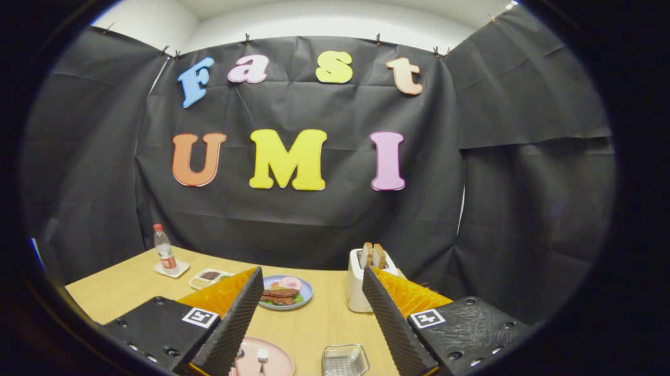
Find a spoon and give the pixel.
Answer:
(233, 371)

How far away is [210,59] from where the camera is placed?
78.7 centimetres

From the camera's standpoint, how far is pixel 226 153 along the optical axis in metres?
0.83

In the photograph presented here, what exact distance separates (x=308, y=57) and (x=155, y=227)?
1147mm

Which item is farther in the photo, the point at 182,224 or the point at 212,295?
the point at 182,224

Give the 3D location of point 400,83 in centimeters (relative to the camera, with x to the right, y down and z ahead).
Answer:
(36.4, -62.9, 88.7)

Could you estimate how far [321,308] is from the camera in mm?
488

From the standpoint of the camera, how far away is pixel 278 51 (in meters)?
0.83

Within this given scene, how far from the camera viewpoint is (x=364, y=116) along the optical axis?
0.88 m

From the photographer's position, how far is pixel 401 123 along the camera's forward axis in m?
0.87

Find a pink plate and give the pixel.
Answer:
[273,365]

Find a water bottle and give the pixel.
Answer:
(164,249)

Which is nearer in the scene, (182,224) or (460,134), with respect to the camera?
(182,224)

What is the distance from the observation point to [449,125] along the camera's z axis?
2.839 feet

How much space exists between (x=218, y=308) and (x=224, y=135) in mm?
961

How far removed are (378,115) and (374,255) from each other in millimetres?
708

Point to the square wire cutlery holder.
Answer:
(344, 362)

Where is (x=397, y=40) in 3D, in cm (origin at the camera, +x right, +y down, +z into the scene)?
(43.8, -107.5, 88.8)

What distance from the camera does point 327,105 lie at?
86.9 cm

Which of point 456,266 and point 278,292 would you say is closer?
point 278,292

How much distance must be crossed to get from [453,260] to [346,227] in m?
0.61

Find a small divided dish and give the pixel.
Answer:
(208, 277)
